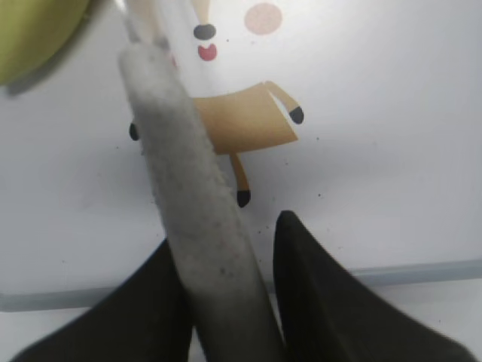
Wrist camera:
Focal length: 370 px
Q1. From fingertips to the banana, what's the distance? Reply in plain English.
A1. Right now, the banana is 9.5 cm from the gripper tips.

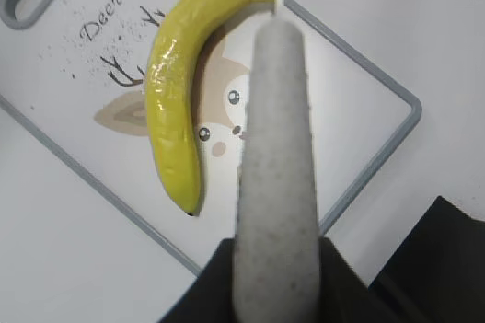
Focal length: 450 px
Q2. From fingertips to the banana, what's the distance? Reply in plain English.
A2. Right now, the banana is 27.5 cm from the gripper tips.

